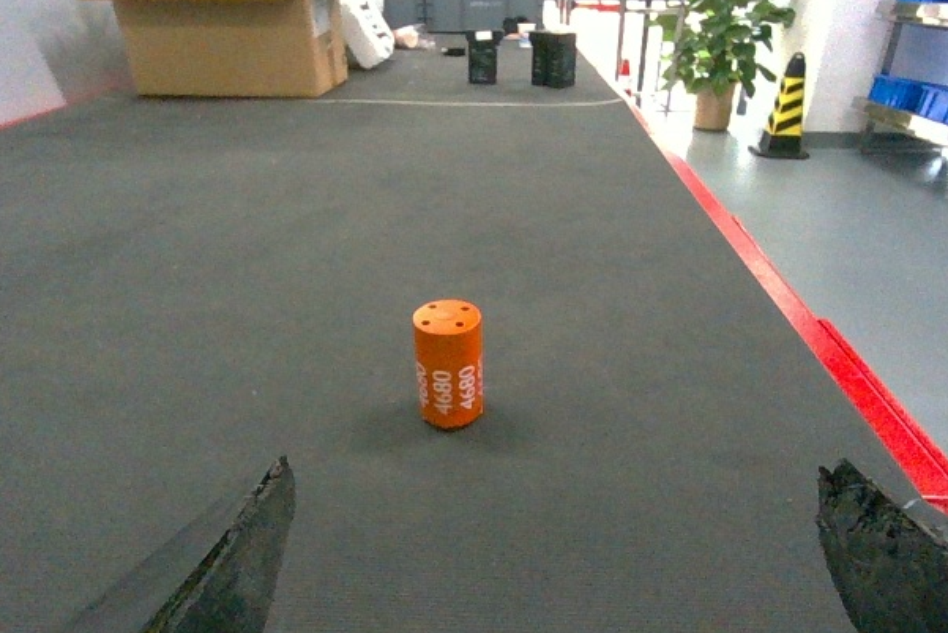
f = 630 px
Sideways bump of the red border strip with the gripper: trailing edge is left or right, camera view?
left
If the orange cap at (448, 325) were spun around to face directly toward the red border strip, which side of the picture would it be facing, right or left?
right
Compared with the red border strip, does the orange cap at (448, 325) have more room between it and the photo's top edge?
no
